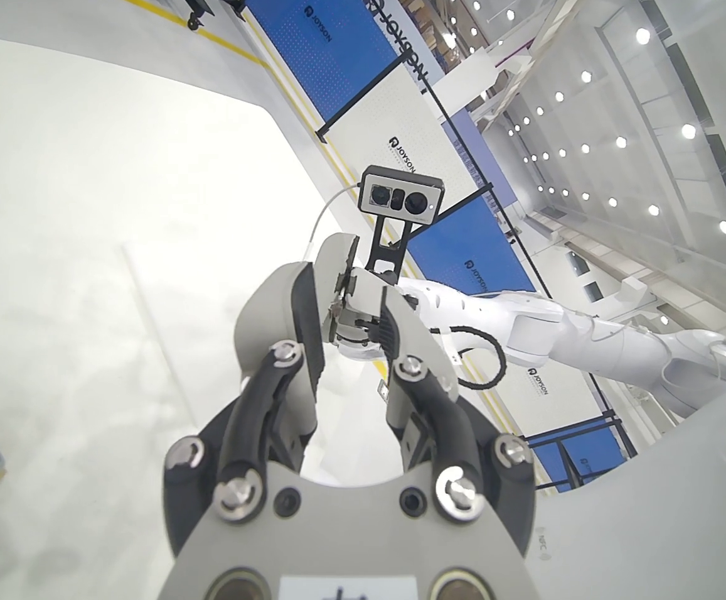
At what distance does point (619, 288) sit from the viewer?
19.421ft

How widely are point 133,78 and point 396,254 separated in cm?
46.5

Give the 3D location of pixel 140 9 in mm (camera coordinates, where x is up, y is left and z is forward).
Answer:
(1697, 1306, 1535)

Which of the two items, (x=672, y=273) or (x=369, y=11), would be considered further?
(x=672, y=273)

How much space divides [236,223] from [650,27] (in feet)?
19.090

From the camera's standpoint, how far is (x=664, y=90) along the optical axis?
362.8 cm

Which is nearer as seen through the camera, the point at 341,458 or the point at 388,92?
the point at 341,458

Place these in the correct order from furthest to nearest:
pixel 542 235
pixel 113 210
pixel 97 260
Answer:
1. pixel 542 235
2. pixel 113 210
3. pixel 97 260

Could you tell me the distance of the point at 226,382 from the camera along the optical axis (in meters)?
0.328

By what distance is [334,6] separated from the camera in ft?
8.352

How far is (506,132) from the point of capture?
6530mm

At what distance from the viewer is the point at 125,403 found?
0.789 feet

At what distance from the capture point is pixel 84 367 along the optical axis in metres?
0.226

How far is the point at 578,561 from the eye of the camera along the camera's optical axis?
0.980ft

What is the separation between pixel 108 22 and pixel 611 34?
19.596 feet

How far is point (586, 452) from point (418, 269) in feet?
9.762

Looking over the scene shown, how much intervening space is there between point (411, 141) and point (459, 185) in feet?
2.042

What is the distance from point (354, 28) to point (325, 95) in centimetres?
61.0

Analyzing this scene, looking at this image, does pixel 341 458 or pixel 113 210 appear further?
pixel 341 458

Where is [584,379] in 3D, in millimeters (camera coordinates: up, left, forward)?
(-905, -2512, 3347)

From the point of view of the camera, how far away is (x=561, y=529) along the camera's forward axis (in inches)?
13.38

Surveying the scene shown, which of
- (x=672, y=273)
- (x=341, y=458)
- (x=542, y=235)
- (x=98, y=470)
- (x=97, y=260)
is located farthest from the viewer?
(x=542, y=235)

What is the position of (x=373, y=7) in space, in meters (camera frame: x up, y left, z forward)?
(2.648, -0.098, 2.535)
